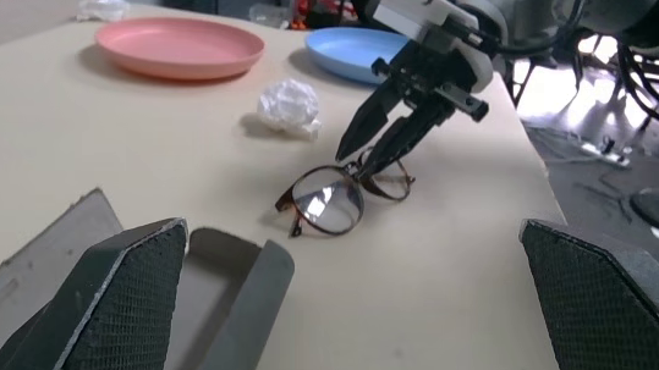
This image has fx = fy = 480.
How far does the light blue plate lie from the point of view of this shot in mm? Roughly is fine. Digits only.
676

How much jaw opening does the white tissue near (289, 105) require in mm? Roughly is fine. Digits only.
55

